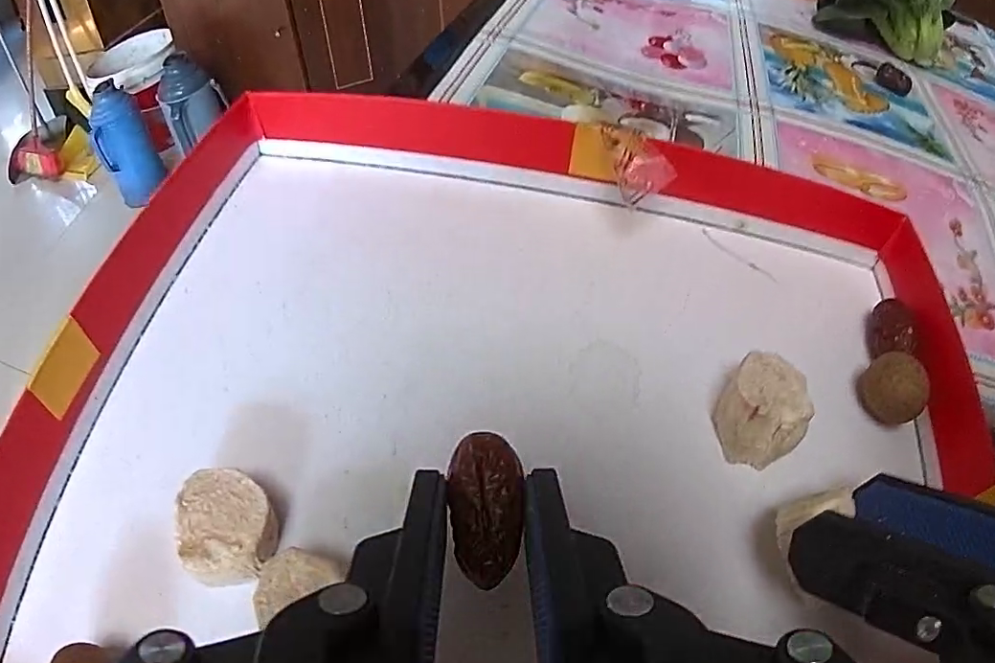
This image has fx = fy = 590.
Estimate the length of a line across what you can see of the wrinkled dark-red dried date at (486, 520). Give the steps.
True span ≈ 3.4 cm
Edges: (486, 431), (486, 590)
Apparent span = 590 − 431 = 159 px
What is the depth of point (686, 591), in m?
0.125
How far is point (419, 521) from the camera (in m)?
0.099
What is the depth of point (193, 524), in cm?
11.7
